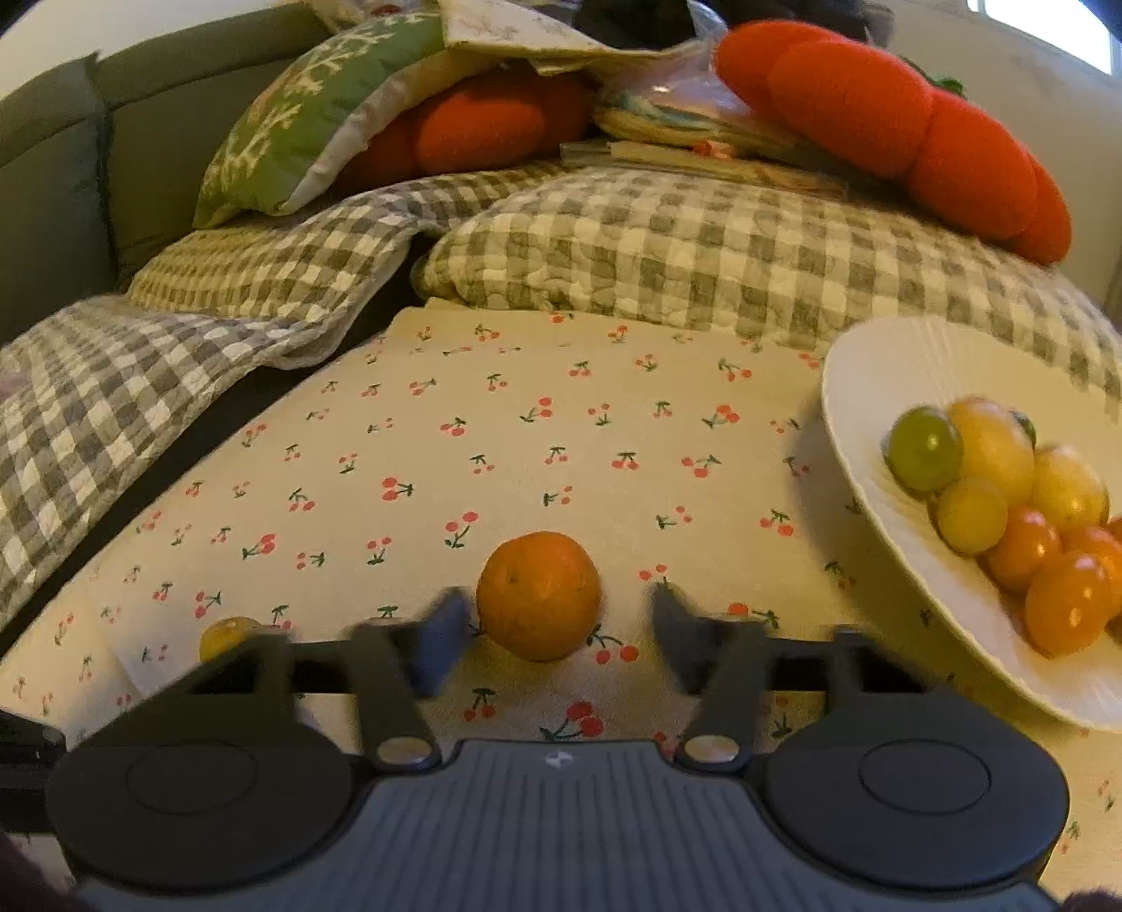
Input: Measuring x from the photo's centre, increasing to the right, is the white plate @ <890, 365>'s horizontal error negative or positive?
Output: positive
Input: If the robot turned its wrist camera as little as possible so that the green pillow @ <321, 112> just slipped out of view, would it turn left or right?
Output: right
